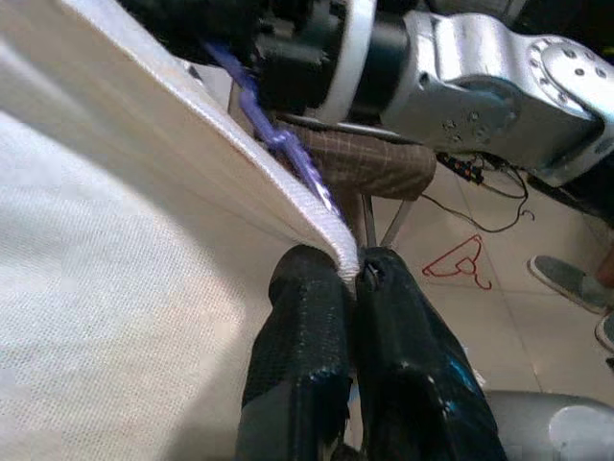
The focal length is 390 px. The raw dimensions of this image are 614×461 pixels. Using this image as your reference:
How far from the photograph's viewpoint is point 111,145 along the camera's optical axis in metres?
0.109

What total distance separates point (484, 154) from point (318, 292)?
0.185 metres

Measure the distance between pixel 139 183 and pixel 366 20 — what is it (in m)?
0.126

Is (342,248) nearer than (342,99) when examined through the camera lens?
Yes

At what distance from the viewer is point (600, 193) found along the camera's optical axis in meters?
0.215

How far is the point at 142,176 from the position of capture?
4.29 inches

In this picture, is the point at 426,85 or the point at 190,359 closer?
the point at 190,359

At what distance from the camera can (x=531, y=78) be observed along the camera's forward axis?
183 mm

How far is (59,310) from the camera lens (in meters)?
0.095

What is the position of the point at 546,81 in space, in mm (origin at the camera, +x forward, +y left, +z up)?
(185, -112, 73)

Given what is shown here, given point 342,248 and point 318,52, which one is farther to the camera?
point 318,52

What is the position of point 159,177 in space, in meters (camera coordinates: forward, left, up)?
(0.107, 0.041, 0.016)

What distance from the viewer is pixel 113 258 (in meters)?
0.106

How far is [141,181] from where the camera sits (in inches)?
4.31

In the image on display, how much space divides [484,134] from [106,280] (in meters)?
0.187

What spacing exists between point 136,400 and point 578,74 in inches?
8.93

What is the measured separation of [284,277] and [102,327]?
0.170 ft

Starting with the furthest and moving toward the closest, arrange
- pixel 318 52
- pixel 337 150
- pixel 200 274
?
pixel 337 150 > pixel 318 52 > pixel 200 274

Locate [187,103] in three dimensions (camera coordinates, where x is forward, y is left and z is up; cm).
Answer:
(8.2, 2.6, 2.8)

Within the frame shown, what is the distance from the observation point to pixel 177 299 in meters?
0.104

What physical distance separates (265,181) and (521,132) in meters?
0.168

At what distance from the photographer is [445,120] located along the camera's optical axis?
198mm

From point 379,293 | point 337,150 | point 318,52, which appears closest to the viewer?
point 379,293
